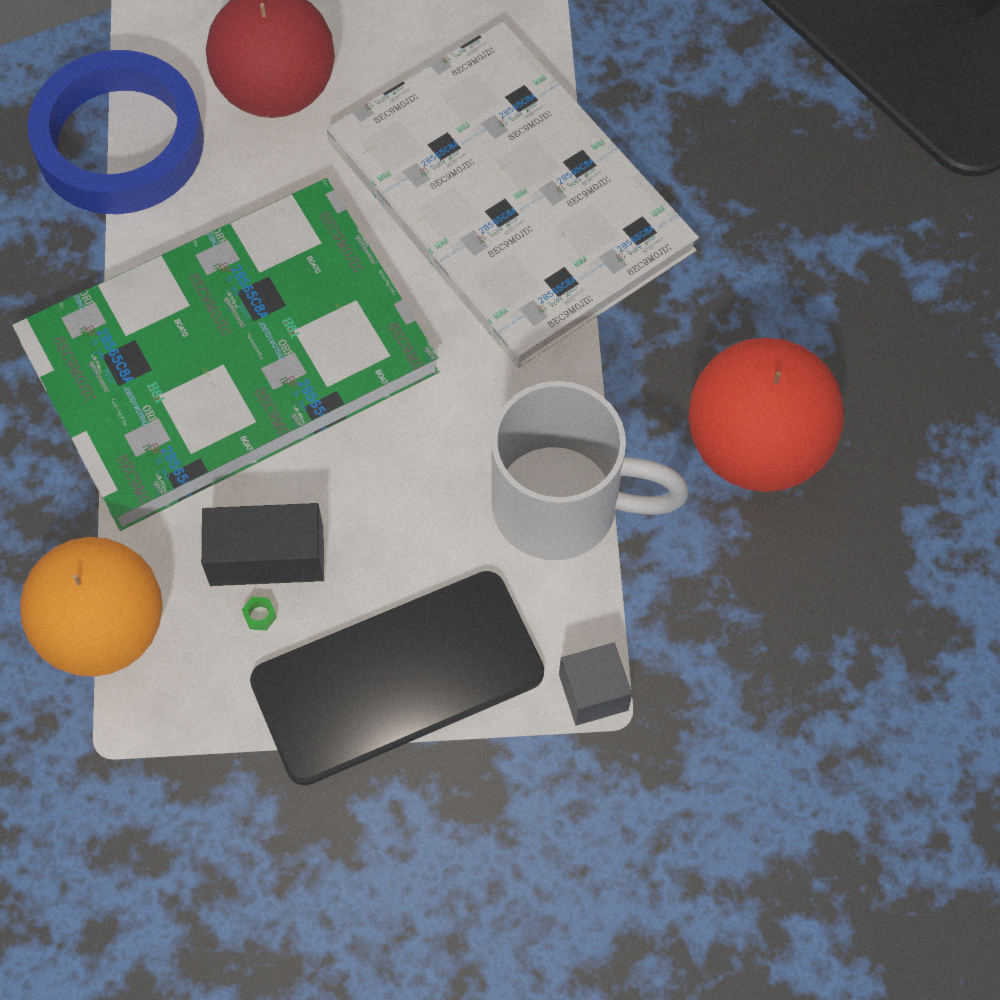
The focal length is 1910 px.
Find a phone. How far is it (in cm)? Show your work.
Position in the image: (396, 677)
Endpoints: (270, 730), (523, 622)
Size in the image = sqrt((523 - 270)^2 + (730 - 622)^2) = 275 px
True size ≈ 14.6 cm
Depth = focal length * true size / size in the image = 1910 * 14.6 / 275 = 101.4 cm
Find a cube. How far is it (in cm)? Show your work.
Position in the image: (595, 683)
Endpoints: (585, 650), (605, 716)
Size in the image = sqrt((605 - 585)^2 + (716 - 650)^2) = 69 px
True size ≈ 3.7 cm
Depth = focal length * true size / size in the image = 1910 * 3.7 / 69 = 102.4 cm
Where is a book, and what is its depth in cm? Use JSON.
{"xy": [511, 192], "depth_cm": 112.6}
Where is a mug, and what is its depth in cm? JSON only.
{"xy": [567, 461], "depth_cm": 106.9}
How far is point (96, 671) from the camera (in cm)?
98.7
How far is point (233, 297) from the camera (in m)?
1.09
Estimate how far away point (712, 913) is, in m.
0.97
